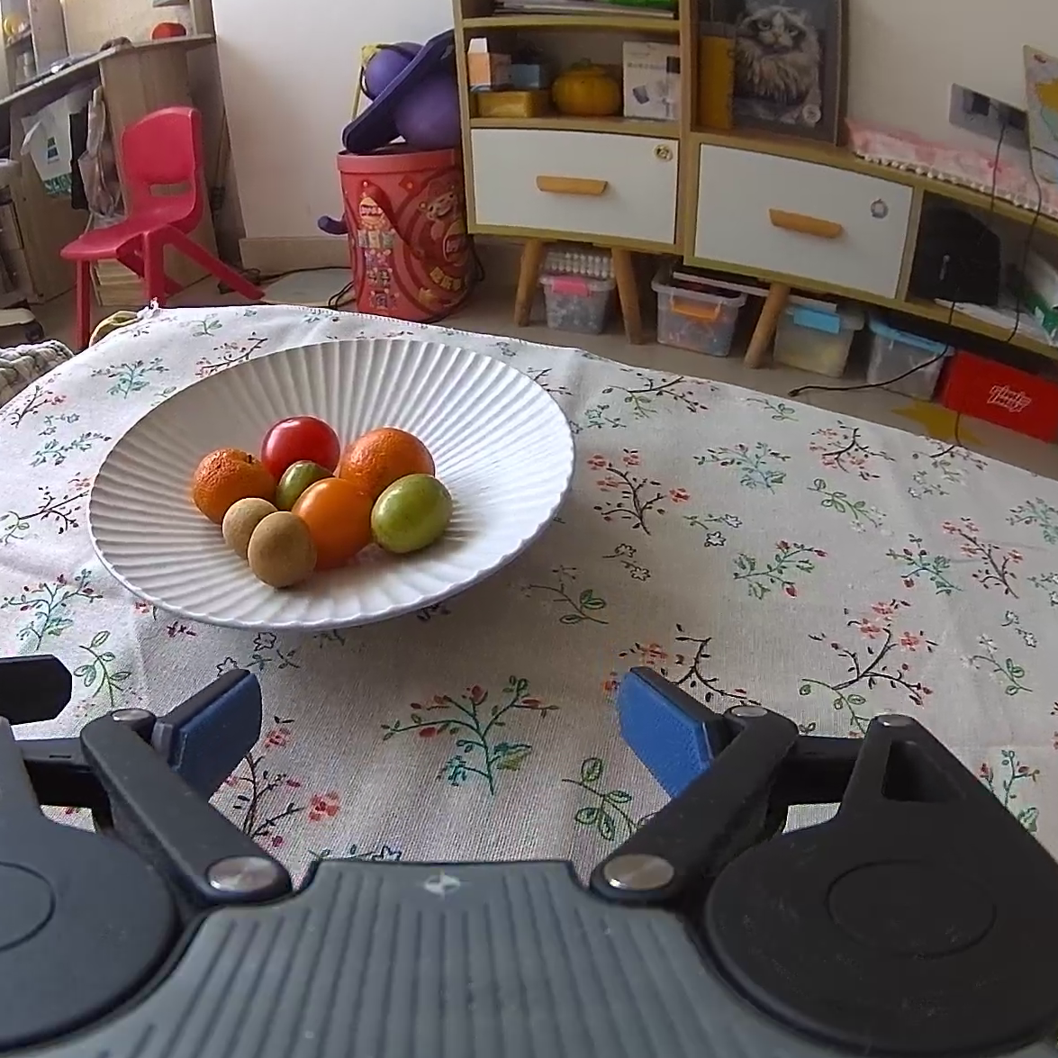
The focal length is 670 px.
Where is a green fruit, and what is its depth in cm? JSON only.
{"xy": [411, 509], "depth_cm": 24.7}
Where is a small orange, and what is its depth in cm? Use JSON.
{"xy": [227, 476], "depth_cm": 26.7}
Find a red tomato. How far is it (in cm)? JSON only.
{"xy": [292, 440], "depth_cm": 29.9}
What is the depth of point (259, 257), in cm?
164.9
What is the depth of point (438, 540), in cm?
25.9
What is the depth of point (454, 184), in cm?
115.4
